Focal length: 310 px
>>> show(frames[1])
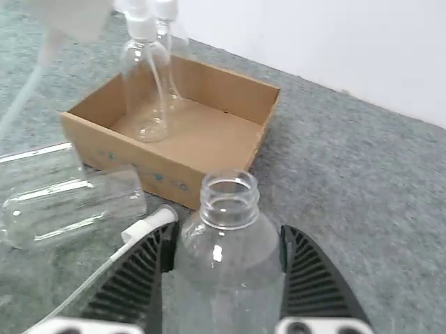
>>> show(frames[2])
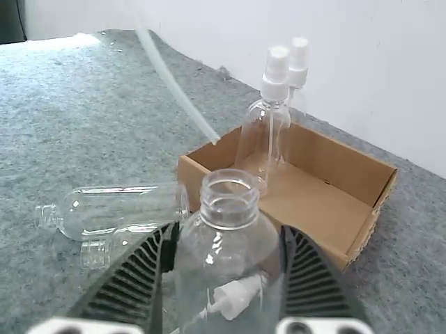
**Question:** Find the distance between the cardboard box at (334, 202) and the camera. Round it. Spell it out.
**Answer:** thirty-four centimetres

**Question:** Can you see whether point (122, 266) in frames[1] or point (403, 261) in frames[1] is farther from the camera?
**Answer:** point (403, 261) in frames[1]

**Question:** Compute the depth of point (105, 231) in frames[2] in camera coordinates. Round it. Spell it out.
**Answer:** twenty-six centimetres

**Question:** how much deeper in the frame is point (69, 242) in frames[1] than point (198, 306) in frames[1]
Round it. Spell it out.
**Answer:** thirteen centimetres

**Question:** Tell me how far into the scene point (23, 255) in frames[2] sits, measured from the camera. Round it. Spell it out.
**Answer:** twenty-three centimetres

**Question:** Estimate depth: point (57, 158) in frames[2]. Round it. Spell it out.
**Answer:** thirty-three centimetres

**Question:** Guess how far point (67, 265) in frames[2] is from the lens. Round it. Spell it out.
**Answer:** twenty-three centimetres

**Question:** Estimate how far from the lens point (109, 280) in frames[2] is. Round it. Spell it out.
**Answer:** nine centimetres

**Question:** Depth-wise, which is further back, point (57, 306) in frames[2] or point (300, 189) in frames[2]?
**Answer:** point (300, 189) in frames[2]

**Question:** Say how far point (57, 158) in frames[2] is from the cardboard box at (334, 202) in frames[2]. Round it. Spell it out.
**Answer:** thirty centimetres

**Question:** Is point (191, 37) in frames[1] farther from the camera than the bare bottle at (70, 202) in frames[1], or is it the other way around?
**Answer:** point (191, 37) in frames[1]

